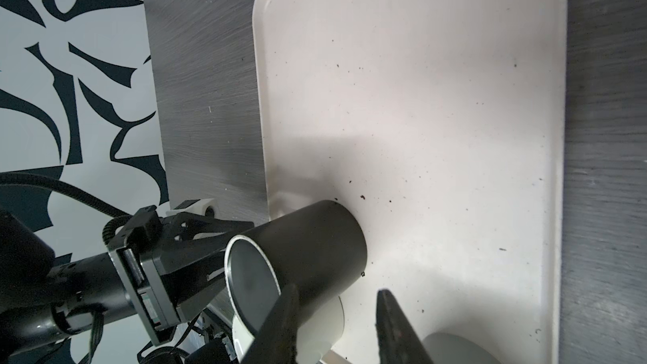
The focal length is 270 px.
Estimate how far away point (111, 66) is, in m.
0.576
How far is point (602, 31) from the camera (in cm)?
13.6
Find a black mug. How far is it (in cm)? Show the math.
Location: (306, 248)
Endpoints: (229, 296), (365, 240)
Size in the image = √((365 − 229)² + (296 − 240)²) = 147 px
Real size ≈ 12.1 cm
Distance = focal length × real size ÷ size in the image = 270 × 12.1 ÷ 147 = 22.2 cm
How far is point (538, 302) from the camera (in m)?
0.164
